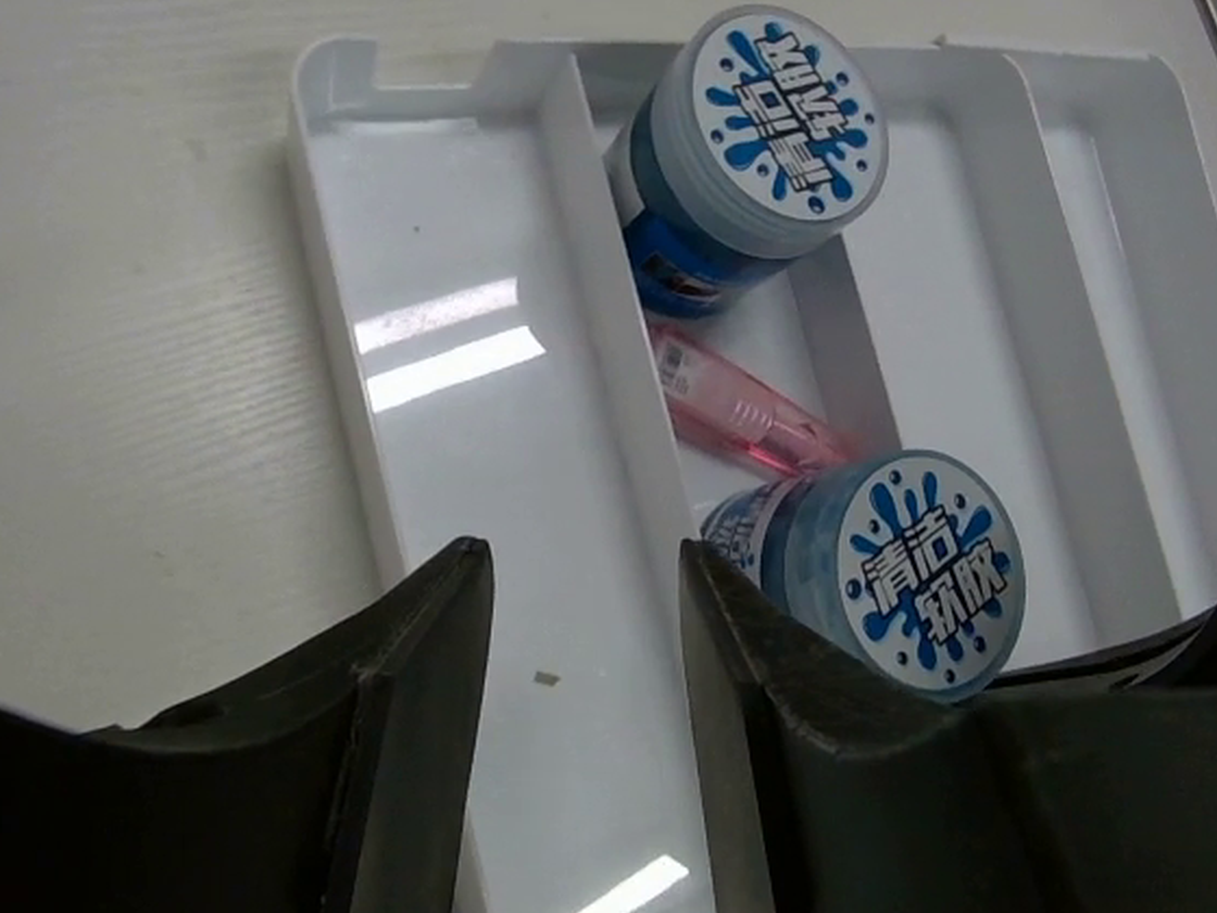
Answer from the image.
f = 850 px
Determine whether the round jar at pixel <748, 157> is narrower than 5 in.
yes
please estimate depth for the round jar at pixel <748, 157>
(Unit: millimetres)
roughly 209 mm
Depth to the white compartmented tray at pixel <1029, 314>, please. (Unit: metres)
roughly 0.34 m
